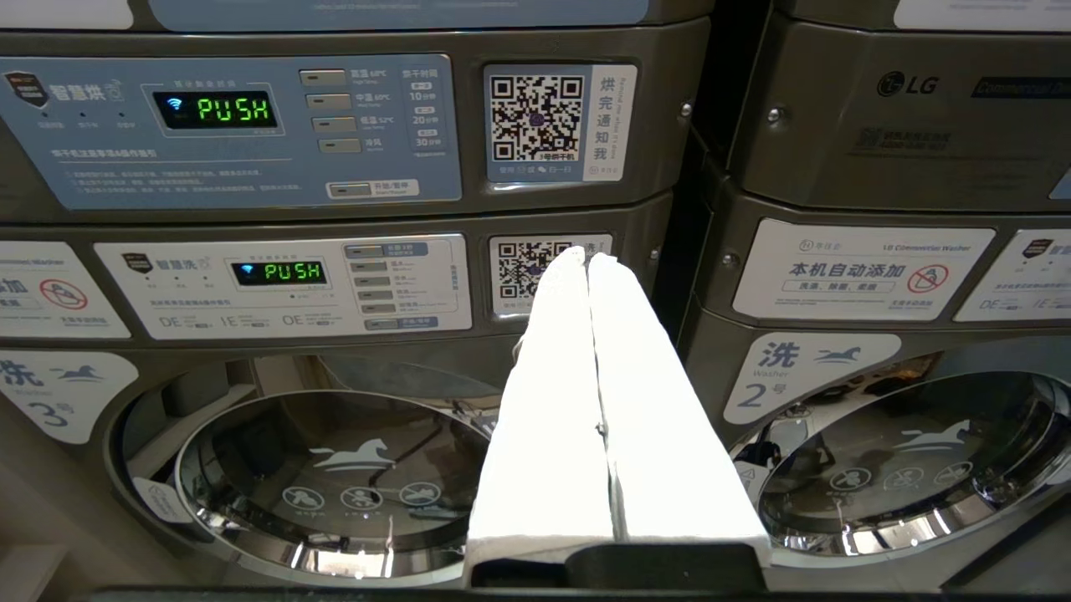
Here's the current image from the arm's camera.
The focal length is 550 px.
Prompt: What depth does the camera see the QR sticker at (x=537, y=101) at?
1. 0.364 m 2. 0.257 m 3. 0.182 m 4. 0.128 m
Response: 1. 0.364 m

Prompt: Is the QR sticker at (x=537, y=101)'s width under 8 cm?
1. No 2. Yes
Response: 2. Yes

